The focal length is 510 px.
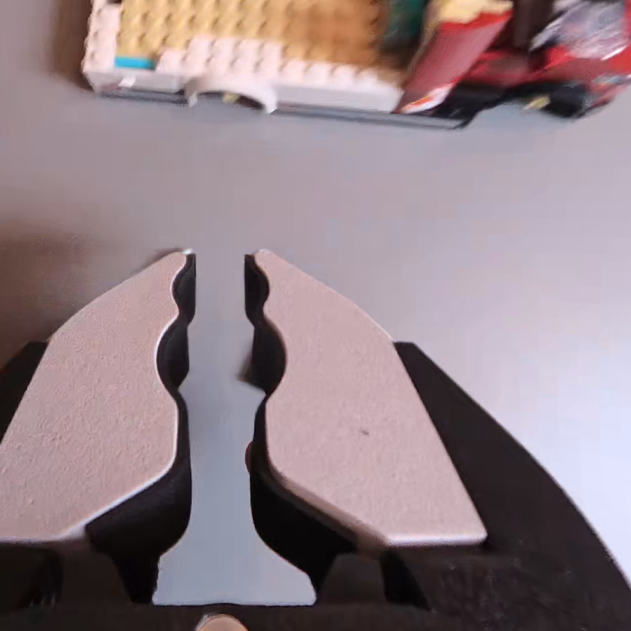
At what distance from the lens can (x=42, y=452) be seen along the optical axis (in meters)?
0.069

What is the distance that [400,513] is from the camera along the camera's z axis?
71 mm

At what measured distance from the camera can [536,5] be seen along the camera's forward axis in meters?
0.165

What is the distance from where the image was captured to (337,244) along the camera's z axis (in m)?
0.186

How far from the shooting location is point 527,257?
19.3 centimetres

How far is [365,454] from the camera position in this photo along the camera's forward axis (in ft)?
0.255

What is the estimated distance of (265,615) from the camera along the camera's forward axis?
54mm

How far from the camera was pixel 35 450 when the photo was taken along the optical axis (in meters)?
0.069

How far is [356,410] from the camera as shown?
0.277ft
